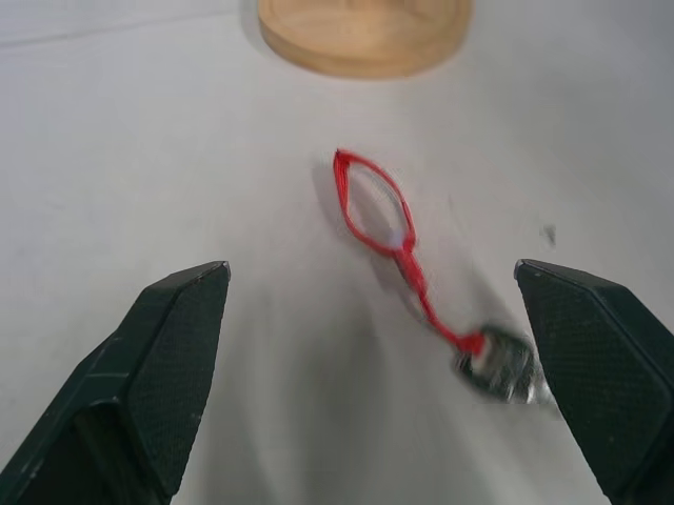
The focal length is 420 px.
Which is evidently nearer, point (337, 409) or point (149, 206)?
point (337, 409)

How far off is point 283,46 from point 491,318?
185 millimetres

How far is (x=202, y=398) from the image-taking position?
0.082 metres

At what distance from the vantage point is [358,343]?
134 millimetres

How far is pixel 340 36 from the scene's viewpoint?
8.65 inches

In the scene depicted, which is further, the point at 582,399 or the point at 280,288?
the point at 280,288

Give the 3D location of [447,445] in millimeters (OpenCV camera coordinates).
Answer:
(31, 54, 116)

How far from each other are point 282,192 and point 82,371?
123 millimetres

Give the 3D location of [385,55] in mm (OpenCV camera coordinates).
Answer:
(25, -101, 210)

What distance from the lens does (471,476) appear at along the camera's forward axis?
0.363 feet

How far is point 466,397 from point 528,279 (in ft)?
0.152

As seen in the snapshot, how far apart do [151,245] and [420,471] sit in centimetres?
12.3

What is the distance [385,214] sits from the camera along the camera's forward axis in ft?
0.542

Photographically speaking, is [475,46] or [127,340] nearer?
[127,340]

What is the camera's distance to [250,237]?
16.1 cm

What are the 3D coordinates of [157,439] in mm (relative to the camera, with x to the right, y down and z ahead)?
(-28, 29, 65)

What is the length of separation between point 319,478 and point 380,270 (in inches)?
2.76

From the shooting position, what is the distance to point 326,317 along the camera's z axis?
14.0 centimetres

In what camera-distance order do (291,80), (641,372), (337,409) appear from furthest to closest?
1. (291,80)
2. (337,409)
3. (641,372)

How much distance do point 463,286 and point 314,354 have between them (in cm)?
5.7

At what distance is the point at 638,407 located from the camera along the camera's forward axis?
0.201 ft

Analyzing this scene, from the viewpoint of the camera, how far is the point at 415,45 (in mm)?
214

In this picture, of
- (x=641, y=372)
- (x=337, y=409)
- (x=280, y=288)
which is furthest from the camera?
(x=280, y=288)
